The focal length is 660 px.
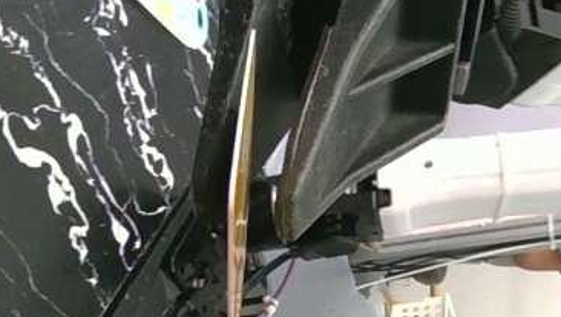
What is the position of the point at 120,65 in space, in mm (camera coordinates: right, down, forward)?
(-117, -67, 489)

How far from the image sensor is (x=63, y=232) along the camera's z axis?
1.299ft

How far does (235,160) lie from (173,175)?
39.4 centimetres

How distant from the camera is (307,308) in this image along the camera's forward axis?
0.710 m

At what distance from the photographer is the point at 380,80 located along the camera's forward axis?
0.169 metres

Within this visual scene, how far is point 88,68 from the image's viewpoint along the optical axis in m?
0.454

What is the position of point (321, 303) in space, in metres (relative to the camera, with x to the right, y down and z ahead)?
(0.046, 0.167, 0.751)

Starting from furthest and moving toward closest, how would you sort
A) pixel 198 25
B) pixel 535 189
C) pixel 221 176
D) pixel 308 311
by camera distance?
1. pixel 308 311
2. pixel 198 25
3. pixel 535 189
4. pixel 221 176

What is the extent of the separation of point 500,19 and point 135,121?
11.11 inches

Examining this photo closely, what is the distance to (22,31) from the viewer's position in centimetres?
40.3

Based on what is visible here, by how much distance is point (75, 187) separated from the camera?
0.415 metres

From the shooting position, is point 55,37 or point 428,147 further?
point 428,147

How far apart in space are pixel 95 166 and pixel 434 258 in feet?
1.734

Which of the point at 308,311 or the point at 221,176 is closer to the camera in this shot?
the point at 221,176

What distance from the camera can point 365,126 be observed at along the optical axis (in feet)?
0.583

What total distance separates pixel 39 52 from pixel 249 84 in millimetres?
300

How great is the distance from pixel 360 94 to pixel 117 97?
343 mm

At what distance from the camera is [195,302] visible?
0.497 meters

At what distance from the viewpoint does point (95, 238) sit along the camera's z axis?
0.421 m

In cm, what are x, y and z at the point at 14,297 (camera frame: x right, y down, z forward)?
(-14.6, 7.6, 34.8)

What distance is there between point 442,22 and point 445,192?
30.2cm

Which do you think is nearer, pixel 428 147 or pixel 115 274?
pixel 115 274

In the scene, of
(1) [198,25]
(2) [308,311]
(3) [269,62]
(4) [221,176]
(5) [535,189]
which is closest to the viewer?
(4) [221,176]
